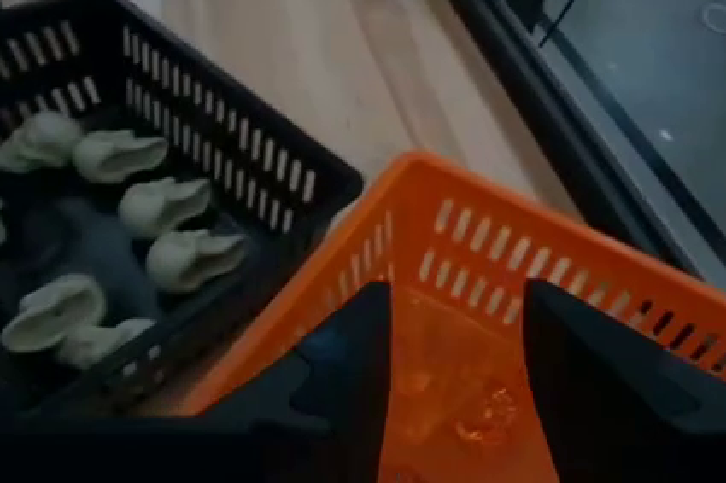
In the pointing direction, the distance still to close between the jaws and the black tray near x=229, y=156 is 0.112 m.
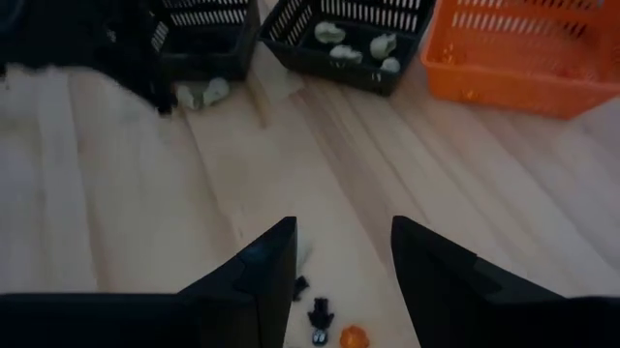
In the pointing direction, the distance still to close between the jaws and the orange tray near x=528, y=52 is 0.239 m.
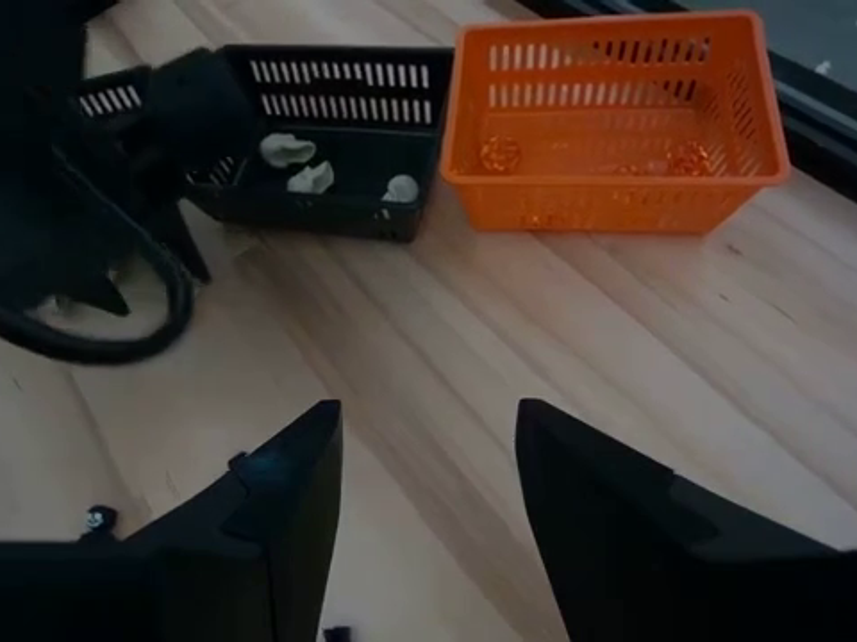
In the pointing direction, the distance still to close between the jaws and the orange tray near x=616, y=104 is 0.277 m.
